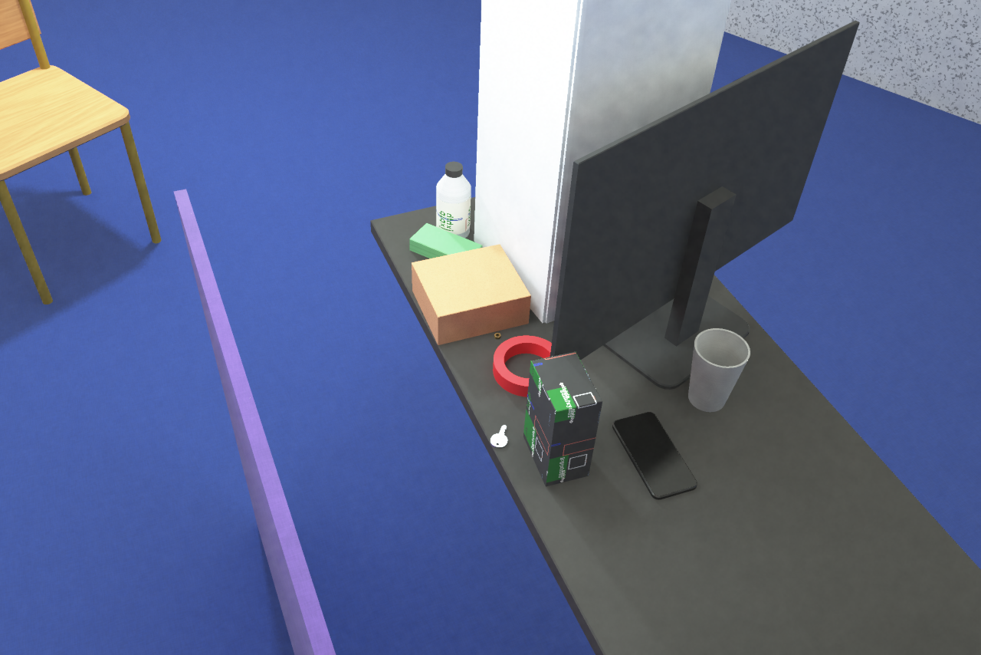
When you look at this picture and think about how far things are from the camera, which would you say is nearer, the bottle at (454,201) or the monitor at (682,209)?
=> The monitor.
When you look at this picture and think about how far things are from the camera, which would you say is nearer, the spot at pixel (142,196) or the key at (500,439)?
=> The key at (500,439).
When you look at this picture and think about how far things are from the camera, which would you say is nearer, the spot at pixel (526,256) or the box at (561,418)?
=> The box at (561,418).
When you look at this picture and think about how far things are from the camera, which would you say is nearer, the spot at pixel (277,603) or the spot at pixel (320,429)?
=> The spot at pixel (277,603).
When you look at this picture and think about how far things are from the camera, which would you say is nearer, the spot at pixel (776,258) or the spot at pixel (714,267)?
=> The spot at pixel (714,267).
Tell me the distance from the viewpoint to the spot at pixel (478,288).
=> Around 1.44 meters.
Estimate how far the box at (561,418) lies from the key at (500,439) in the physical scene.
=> Around 0.17 meters.
